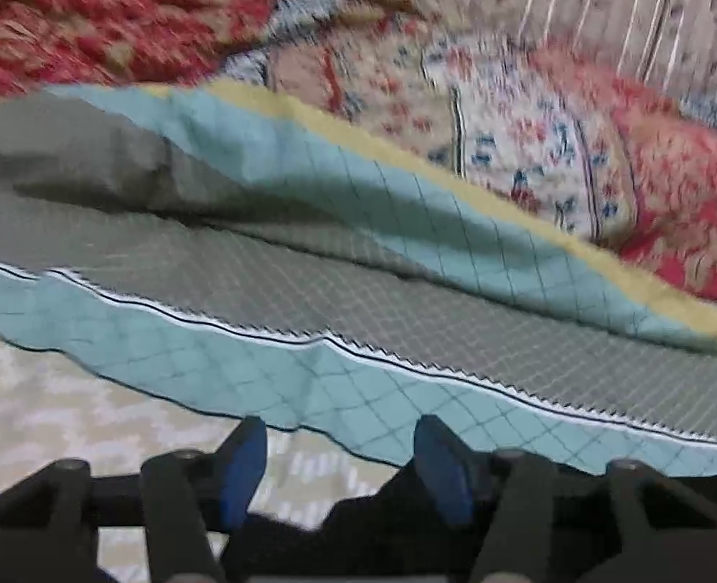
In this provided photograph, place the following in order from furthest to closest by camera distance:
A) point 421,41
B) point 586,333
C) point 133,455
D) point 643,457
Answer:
point 421,41 > point 586,333 > point 643,457 > point 133,455

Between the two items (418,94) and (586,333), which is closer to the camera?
(586,333)

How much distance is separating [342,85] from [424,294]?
0.254 metres

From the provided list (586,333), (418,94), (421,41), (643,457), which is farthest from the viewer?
(421,41)

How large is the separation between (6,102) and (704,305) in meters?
0.752

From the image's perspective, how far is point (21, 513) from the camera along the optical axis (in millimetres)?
73

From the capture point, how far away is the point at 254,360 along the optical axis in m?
0.341

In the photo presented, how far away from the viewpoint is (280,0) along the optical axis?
0.662 meters

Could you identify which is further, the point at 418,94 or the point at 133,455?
the point at 418,94

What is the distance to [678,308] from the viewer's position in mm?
420

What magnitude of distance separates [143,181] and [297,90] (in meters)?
0.180

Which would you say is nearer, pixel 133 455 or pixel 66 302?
pixel 133 455

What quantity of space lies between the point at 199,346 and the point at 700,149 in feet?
1.768

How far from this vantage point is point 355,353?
35.8cm

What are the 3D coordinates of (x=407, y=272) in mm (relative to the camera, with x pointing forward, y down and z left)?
(441, -16, -40)

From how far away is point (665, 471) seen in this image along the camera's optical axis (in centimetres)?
30.7

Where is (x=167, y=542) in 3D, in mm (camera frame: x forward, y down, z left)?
(67, 36, 27)

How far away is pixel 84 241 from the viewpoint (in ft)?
1.401

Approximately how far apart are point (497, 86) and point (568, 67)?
0.174m

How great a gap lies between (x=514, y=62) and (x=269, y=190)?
417 millimetres

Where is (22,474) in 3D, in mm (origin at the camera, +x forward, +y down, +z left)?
(219, 91, 168)

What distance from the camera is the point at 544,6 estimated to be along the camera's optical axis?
0.961 metres

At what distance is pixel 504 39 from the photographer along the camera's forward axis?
0.722 metres
